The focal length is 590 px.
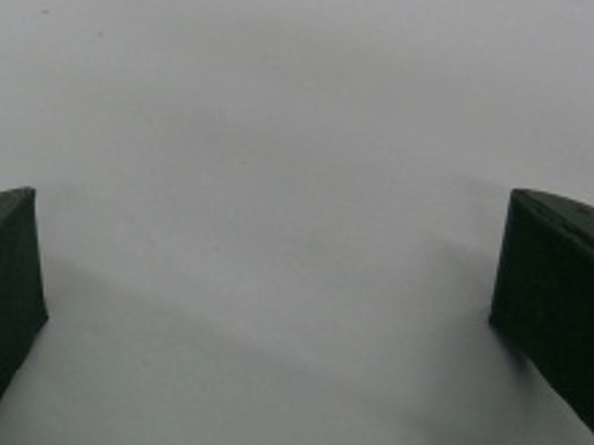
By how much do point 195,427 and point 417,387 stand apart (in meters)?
0.037

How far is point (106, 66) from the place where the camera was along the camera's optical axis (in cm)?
12.2

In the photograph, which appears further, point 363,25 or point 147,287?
point 363,25

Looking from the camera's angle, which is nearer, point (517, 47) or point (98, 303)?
point (98, 303)

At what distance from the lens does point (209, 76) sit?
0.124 meters

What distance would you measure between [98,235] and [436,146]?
0.226ft

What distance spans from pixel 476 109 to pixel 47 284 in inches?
3.66

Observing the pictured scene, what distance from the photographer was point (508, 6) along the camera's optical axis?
0.463 ft

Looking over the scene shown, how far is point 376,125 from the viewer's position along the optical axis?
0.403 ft

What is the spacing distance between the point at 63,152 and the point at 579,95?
0.357 ft

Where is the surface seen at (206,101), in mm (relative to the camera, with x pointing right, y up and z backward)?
(-19, 26, -121)

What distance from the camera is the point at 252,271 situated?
0.107 m

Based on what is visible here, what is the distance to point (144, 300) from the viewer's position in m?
0.102

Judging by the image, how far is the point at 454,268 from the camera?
11.2 cm

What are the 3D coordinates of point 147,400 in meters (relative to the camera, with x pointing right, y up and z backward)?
(-0.025, -0.029, -0.096)

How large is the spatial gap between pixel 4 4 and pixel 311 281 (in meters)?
0.096

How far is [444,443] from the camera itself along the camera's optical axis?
0.099 m

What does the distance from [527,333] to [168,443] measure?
0.188 feet

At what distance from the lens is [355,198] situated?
4.52 inches

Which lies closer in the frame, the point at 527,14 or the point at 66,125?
the point at 66,125

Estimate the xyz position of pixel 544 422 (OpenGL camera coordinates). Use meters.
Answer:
(0.039, -0.032, -0.102)
